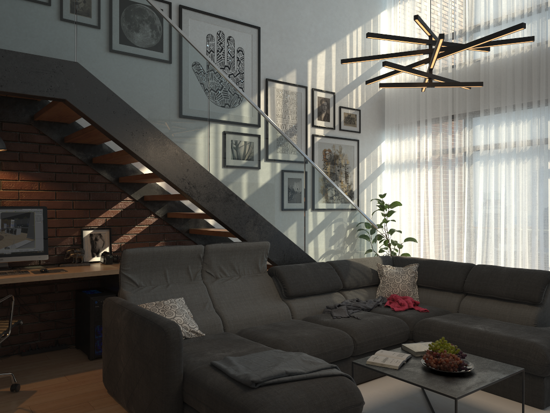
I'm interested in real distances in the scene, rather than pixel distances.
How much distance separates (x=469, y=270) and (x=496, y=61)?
110 inches

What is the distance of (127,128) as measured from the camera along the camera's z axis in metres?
3.48

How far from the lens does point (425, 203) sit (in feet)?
21.2

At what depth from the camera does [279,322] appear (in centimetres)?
362

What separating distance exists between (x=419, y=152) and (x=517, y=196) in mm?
1536

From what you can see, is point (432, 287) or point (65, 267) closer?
point (65, 267)

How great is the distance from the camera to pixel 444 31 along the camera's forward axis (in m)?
6.23

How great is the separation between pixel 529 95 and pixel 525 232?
1546 millimetres

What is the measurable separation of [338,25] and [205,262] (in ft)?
13.9

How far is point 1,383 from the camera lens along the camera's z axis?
11.4ft

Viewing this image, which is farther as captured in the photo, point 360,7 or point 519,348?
point 360,7

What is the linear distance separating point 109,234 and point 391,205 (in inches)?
147

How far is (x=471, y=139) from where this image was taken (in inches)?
234

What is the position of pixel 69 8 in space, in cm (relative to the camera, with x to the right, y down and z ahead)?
(-142, -136, 328)

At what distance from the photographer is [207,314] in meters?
3.48

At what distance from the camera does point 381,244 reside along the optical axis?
7017 millimetres

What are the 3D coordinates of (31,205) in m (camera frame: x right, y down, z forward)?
(-2.14, -0.01, 4.19)

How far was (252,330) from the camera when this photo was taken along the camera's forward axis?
338 cm

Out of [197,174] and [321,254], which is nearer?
[197,174]

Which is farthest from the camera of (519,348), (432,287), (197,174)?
(432,287)

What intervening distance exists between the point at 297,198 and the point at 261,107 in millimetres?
1651

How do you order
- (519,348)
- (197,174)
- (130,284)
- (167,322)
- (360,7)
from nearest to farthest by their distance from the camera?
(167,322) → (519,348) → (130,284) → (197,174) → (360,7)

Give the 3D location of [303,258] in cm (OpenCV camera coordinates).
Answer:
(27, 50, 451)
